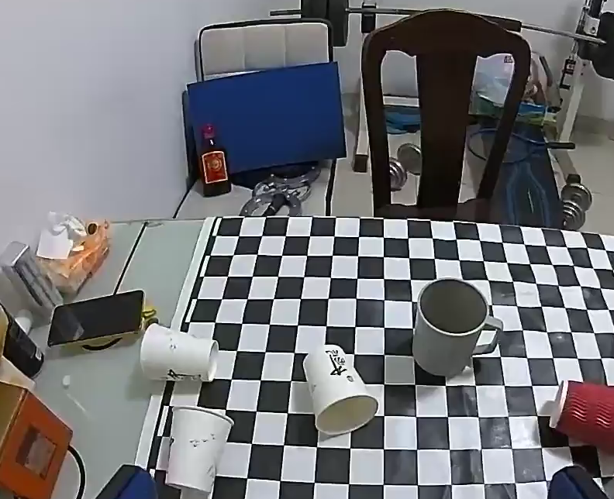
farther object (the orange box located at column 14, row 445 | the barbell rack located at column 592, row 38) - The barbell rack.
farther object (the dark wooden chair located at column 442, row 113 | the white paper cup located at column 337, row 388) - The dark wooden chair.
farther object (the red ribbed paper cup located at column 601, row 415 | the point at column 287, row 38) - The point at column 287, row 38.
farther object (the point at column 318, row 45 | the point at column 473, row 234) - The point at column 318, row 45.
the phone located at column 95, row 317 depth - 0.669 meters.
